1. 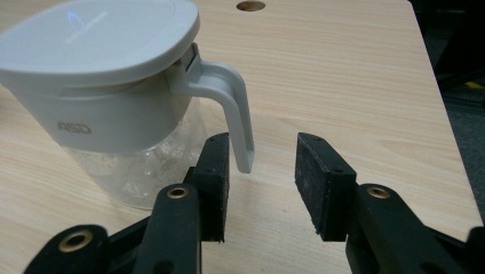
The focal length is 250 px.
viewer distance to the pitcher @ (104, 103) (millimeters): 100
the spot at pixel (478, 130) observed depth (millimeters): 946
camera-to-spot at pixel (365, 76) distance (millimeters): 269
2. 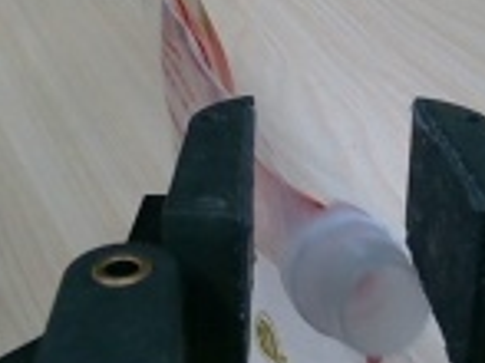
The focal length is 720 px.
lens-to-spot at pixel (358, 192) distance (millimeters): 351
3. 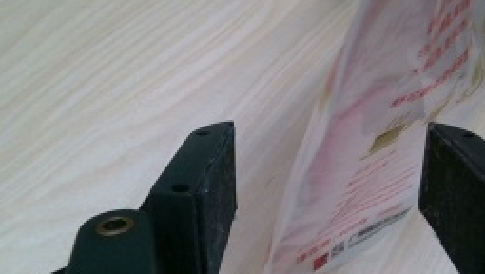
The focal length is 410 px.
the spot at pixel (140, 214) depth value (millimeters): 79
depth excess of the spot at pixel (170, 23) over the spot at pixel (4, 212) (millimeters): 81
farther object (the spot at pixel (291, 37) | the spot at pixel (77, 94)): spot at pixel (291, 37)
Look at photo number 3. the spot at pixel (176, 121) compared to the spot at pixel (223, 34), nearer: spot at pixel (176, 121)
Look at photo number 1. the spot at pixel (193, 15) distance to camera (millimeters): 116
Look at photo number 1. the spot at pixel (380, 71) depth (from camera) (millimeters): 273
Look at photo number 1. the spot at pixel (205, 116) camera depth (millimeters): 238
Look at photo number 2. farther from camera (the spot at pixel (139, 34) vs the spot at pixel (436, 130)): spot at pixel (139, 34)
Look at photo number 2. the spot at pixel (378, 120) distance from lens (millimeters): 374
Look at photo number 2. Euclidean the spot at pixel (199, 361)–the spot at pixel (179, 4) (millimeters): 121
